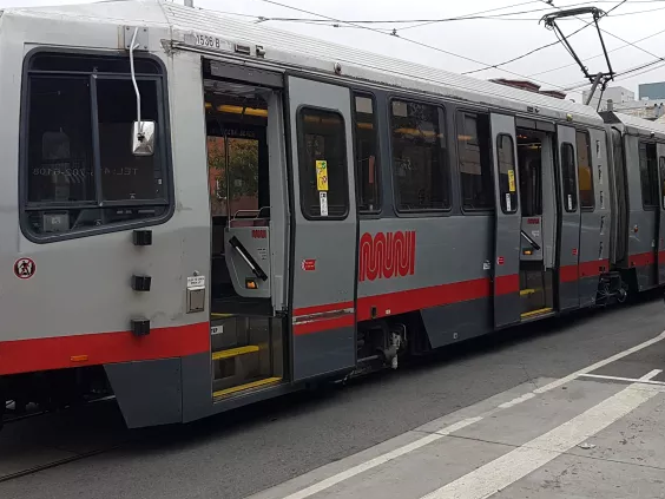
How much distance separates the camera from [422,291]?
9452 millimetres

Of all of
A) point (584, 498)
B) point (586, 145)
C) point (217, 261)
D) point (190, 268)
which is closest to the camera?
point (584, 498)

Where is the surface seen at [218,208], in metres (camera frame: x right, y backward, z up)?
(-1.10, -8.12, 0.40)

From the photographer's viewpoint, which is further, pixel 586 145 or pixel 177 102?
pixel 586 145

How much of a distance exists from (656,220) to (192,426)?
11.9 m

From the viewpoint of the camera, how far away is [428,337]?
9.64 meters

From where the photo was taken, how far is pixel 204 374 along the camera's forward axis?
260 inches

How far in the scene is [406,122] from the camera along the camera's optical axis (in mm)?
9209

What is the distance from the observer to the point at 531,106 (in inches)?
475

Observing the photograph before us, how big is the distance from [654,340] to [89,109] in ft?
29.2

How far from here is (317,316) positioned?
7800 mm

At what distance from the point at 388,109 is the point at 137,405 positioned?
167 inches

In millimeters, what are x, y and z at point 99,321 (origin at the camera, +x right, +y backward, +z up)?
(-1674, -6012, -519)

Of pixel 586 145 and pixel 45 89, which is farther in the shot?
pixel 586 145

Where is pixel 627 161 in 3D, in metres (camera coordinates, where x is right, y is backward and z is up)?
(5.16, -15.29, 1.56)

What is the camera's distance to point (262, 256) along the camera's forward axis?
7599 millimetres

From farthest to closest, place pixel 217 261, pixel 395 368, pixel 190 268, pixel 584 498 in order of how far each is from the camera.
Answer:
pixel 395 368
pixel 217 261
pixel 190 268
pixel 584 498

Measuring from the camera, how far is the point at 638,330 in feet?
42.8

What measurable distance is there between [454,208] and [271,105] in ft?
10.8

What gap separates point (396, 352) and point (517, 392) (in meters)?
1.34

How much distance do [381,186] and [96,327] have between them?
3.68m

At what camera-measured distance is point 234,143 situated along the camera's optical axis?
28.6 ft
